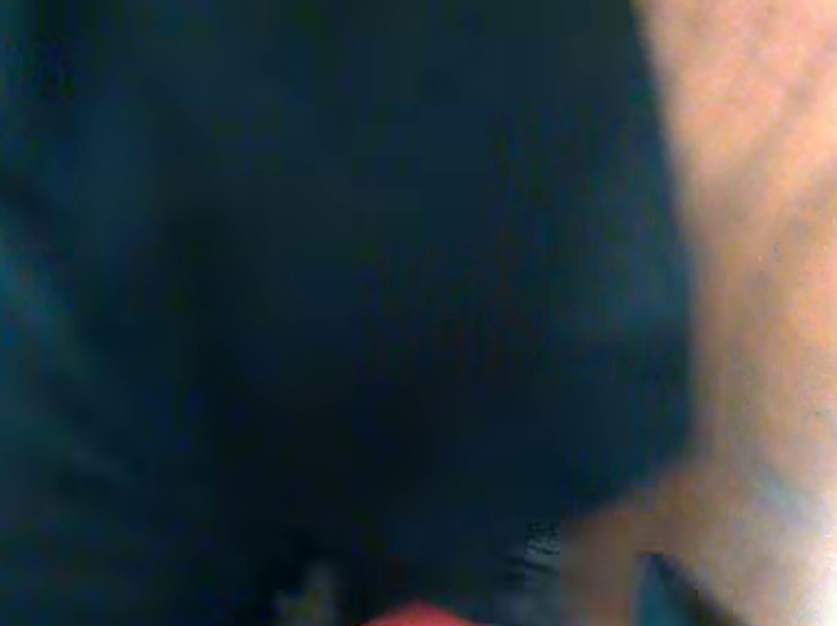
On the wrist camera, does the arm need to shift up or down to be pointed dead at the black garment @ [241, 276]? Answer in JSON.
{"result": "up"}

Left/right offset of the black garment @ [241, 276] with respect to the end effector (cm)? Answer in JSON. Positive means right.
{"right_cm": -4}

Does the TCP fall short of the black garment @ [241, 276] after 5.8cm along its heading? Answer in JSON.
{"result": false}

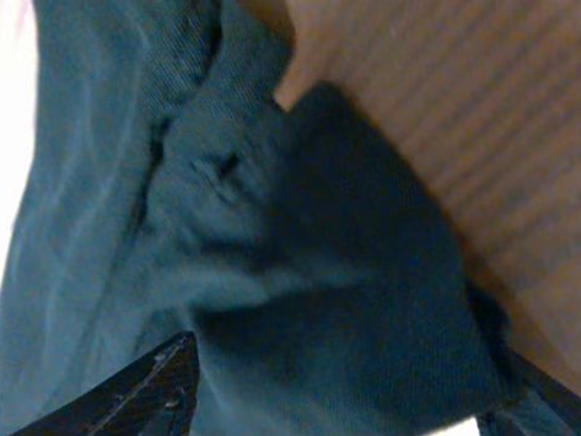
On the wrist camera, does the arm need to shift up or down to be pointed dead at the fabric @ [231, 219]? Answer in JSON.
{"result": "up"}

Left/right offset of the fabric @ [231, 219] with respect to the end effector (cm)? Answer in JSON. Count right as positive.
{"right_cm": -3}

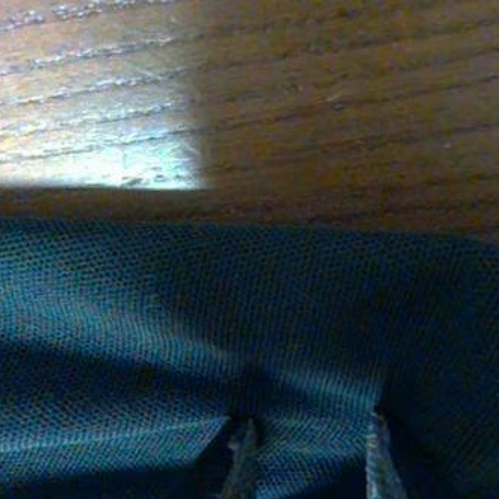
On the wrist camera, does the arm need to shift up or down to be pointed dead at the fabric @ [56, 347]? Answer in JSON.
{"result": "up"}

Left/right offset of the fabric @ [56, 347] with respect to the end effector (cm)? Answer in JSON. Use signs: + is right.
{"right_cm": -5}

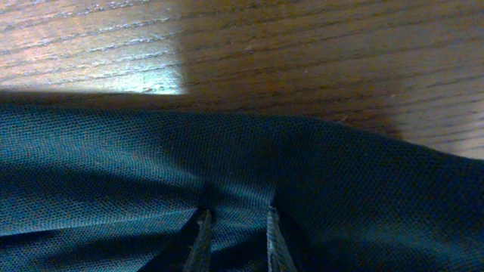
On the wrist camera, does the arm need to shift up or down to be pointed dead at the fabric @ [111, 173]? Answer in JSON.
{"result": "up"}

Left/right offset of the fabric @ [111, 173] with respect to the end effector (cm)? Answer in JSON. Use signs: + is right.
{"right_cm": -4}

